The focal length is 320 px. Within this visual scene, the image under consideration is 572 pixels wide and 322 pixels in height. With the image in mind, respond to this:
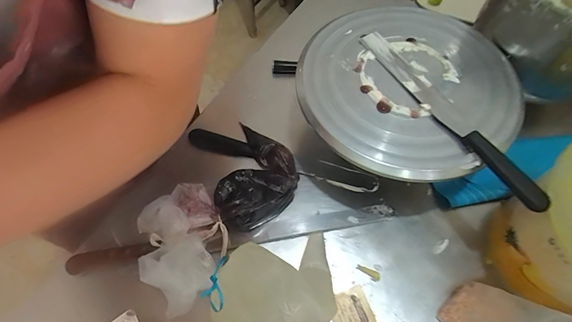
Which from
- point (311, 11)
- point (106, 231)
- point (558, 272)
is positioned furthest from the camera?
point (311, 11)

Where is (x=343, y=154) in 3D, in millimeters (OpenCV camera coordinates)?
(70, -8, 397)

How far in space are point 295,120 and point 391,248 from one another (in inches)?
10.52

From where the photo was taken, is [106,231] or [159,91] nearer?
[159,91]

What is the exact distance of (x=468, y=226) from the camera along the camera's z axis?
477mm

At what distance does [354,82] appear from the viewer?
1.461ft

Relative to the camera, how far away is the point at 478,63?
1.499ft

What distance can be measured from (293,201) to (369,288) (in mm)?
165

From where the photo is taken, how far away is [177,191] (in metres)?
0.47

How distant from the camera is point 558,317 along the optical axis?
1.045 ft

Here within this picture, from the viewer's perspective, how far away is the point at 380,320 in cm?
42.1

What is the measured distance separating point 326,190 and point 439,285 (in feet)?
0.68

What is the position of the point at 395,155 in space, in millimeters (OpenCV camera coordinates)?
(134, -7, 393)

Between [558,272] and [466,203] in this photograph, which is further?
[466,203]

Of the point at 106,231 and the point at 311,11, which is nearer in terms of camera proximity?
the point at 106,231

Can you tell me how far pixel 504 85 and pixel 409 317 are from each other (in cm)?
34.1

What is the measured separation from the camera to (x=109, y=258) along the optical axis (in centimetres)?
44.8

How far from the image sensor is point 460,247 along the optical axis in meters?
0.46

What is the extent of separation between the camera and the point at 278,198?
46.9 centimetres

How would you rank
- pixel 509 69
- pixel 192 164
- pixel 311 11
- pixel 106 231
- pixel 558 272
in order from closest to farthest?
pixel 558 272 → pixel 509 69 → pixel 106 231 → pixel 192 164 → pixel 311 11

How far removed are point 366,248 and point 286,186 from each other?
0.15 metres

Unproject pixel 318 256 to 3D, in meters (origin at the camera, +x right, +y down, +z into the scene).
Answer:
(0.046, 0.135, 0.453)

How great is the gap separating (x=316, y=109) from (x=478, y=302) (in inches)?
12.26
